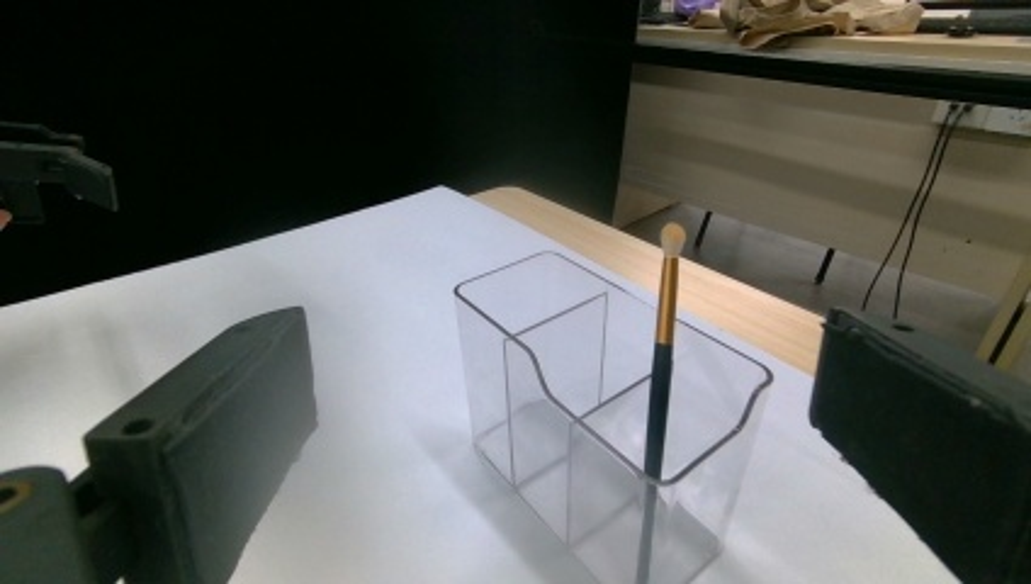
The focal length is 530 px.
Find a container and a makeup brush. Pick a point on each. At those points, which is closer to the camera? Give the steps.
Container: at (555, 329), depth ≈ 23.2 cm
Makeup brush: at (674, 237), depth ≈ 21.0 cm
Comparison: 21.0 < 23.2
Answer: makeup brush
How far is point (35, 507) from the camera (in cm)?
4.3
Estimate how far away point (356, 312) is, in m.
0.415
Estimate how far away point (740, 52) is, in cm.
100.1
